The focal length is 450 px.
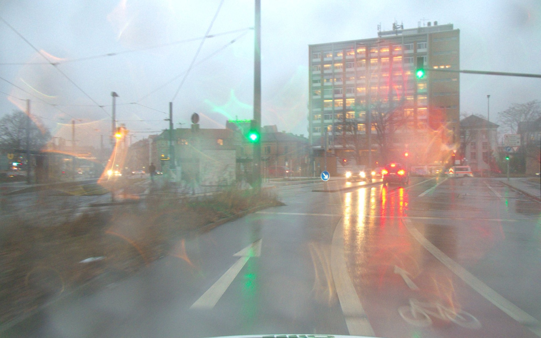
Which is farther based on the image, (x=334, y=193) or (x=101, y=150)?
(x=334, y=193)

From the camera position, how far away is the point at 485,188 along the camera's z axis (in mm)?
54971

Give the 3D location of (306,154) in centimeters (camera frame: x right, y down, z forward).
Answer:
(198, -69, 2851)

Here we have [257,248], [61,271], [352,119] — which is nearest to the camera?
[61,271]

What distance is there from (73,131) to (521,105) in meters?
49.8

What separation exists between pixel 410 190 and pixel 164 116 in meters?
49.8

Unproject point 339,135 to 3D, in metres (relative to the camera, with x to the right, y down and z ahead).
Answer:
(4.03, -1.85, 28.24)

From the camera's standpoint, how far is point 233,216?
1316 centimetres

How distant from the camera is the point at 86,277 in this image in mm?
5582

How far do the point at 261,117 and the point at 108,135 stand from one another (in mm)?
7091

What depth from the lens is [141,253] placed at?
731cm

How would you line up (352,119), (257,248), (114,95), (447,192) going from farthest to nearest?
(447,192) → (352,119) → (114,95) → (257,248)

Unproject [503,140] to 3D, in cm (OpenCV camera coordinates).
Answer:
(2725, -292, 5427)

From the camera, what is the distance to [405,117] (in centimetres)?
6615

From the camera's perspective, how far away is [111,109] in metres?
23.3

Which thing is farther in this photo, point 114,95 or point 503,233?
point 503,233

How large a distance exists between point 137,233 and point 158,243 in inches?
29.2

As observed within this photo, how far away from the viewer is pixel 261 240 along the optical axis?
947 cm

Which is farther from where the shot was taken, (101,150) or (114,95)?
(114,95)

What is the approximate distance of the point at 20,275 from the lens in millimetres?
5271

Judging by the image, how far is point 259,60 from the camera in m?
18.5

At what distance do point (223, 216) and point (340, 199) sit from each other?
54.1 ft

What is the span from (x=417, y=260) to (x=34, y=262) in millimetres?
5899
